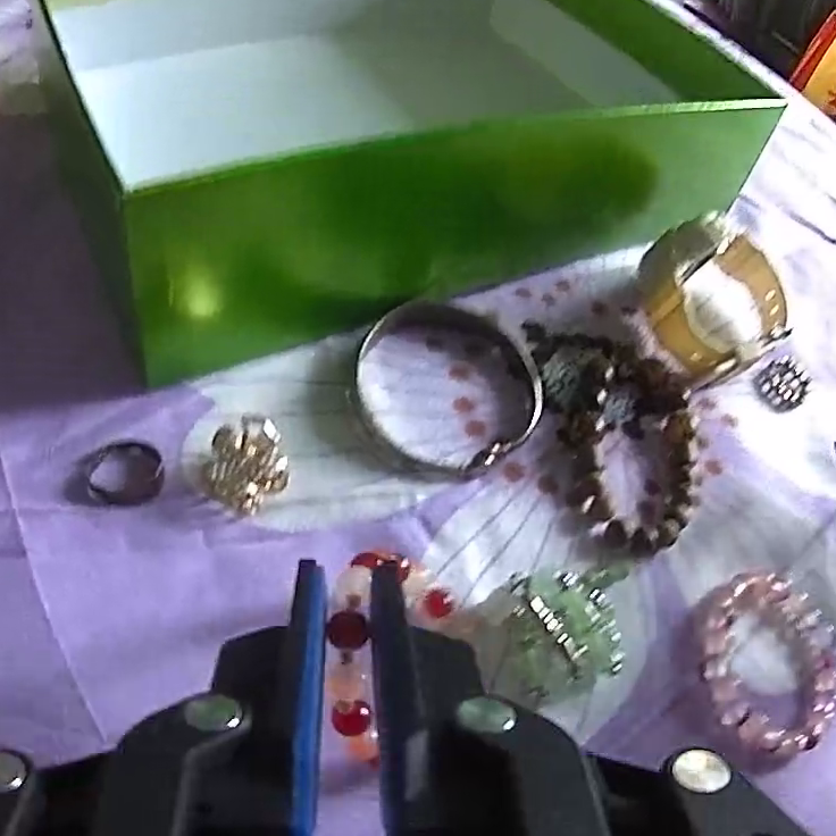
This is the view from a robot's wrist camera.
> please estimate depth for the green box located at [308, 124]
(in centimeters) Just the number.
28.9
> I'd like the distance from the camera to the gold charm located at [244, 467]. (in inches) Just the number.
7.1
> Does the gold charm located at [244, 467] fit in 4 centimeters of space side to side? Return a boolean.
True
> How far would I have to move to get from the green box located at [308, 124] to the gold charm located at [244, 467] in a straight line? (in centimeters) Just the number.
17.7
